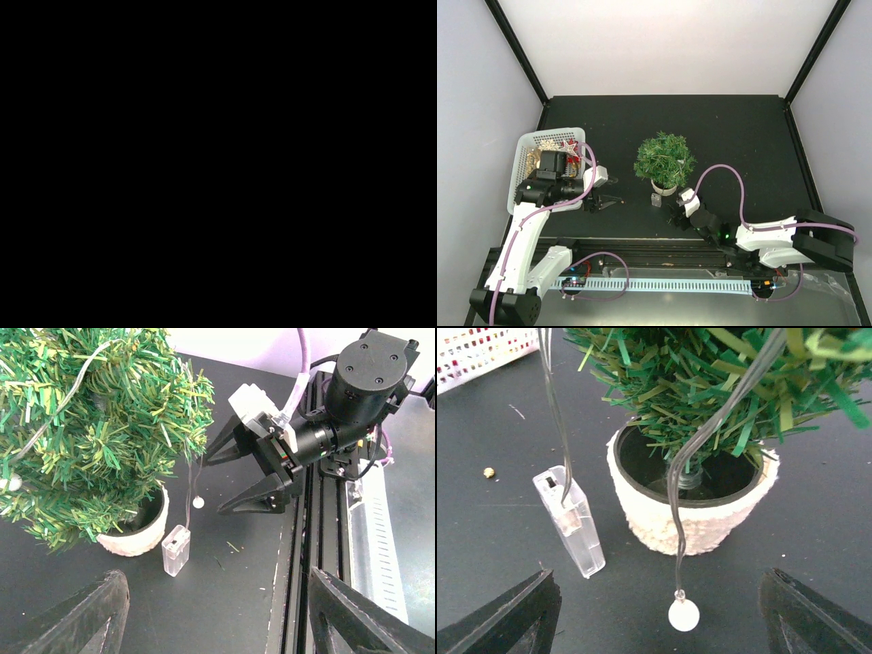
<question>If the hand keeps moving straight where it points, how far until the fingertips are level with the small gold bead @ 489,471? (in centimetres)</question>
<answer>Looks like 15.3 cm.</answer>
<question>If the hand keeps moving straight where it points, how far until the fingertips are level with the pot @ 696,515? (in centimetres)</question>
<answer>Looks like 5.4 cm.</answer>
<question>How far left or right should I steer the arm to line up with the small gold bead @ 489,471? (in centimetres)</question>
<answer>I'd say 15.5 cm to the left.</answer>
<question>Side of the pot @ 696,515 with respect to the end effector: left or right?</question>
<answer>It's right for the pot @ 696,515.</answer>
